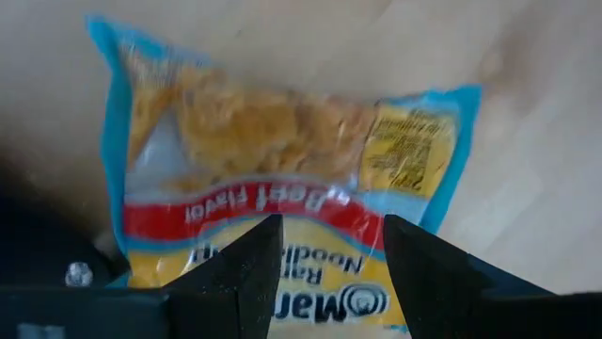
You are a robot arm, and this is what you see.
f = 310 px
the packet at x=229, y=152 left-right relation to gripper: left
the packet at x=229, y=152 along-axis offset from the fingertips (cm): 1.6
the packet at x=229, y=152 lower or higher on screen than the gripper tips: higher
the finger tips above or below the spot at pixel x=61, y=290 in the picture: above
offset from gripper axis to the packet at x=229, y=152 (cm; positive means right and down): (-3.9, -2.3)
